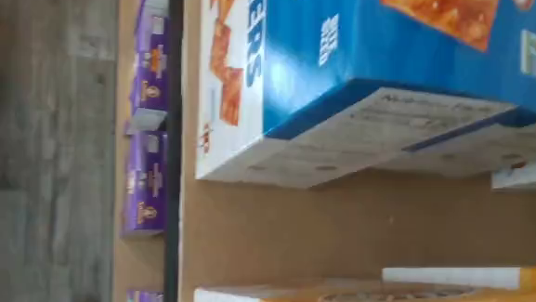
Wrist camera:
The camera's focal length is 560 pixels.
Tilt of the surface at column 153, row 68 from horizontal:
1°
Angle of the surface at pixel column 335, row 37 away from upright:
1°
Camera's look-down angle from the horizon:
68°
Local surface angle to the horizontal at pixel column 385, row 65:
14°
